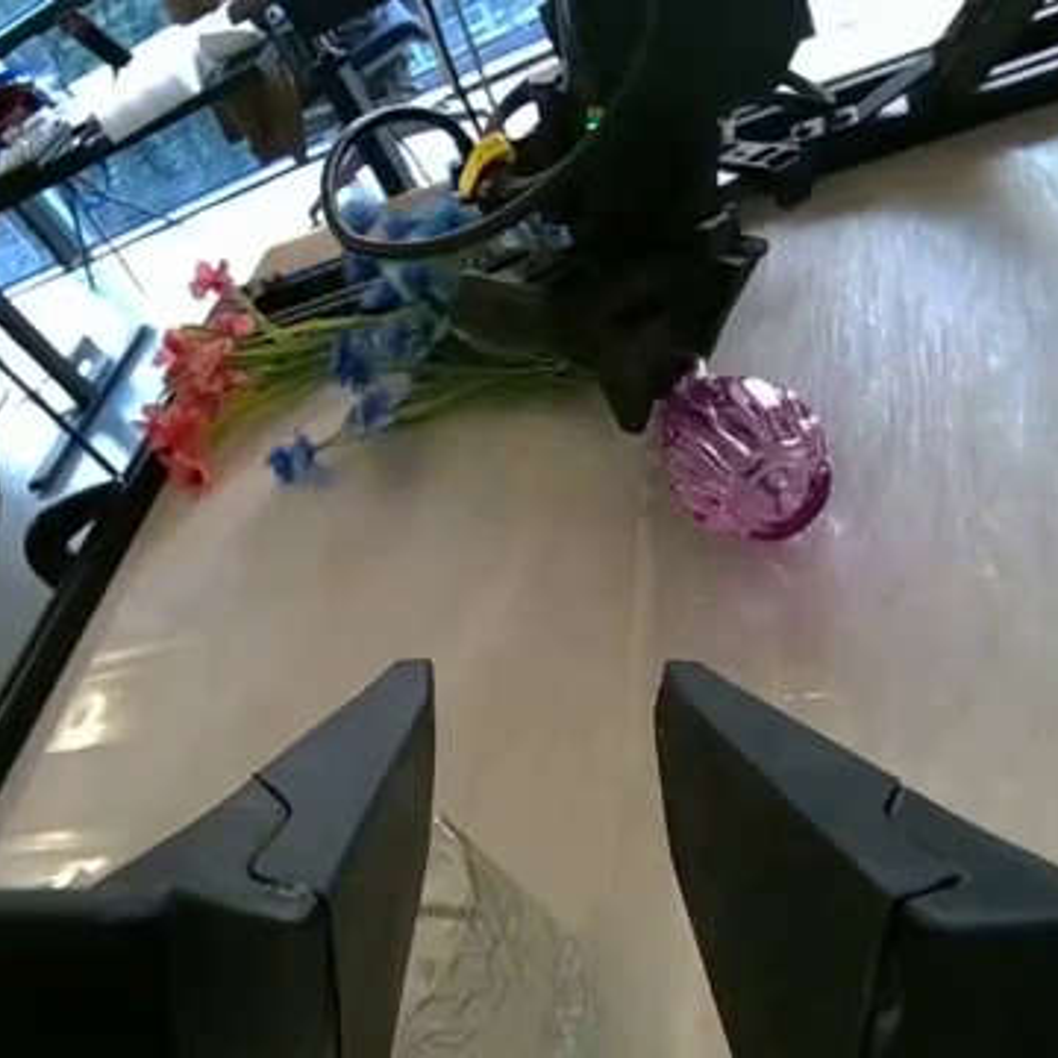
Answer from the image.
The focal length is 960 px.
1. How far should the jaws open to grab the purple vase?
6.0 centimeters
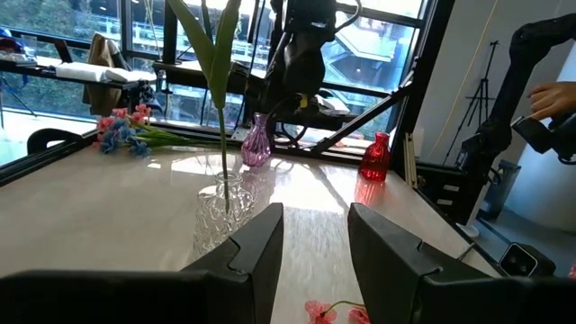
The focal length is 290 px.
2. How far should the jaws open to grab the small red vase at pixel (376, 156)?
5.8 centimeters
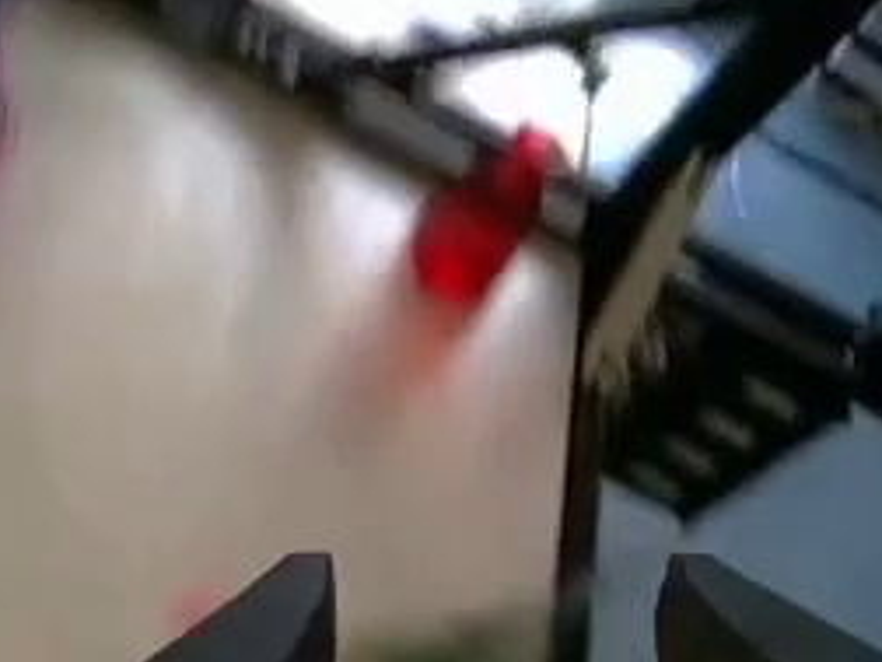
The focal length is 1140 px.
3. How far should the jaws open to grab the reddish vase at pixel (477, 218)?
5.4 centimeters
